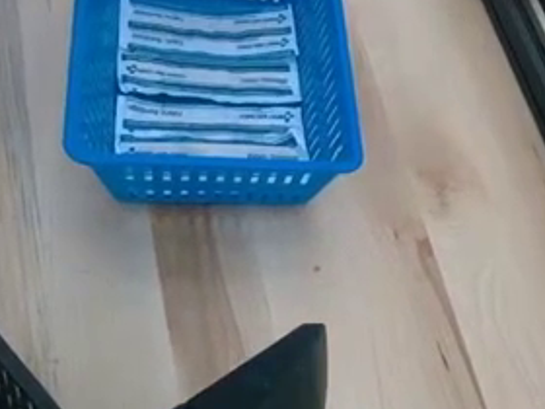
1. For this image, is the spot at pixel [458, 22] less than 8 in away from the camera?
No.
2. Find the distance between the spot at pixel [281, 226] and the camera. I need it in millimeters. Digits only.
309
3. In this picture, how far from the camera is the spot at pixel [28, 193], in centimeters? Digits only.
30.2
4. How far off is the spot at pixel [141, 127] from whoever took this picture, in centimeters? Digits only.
31.9
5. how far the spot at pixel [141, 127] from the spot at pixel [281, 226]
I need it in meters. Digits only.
0.081
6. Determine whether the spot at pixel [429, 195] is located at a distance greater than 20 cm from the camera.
Yes.
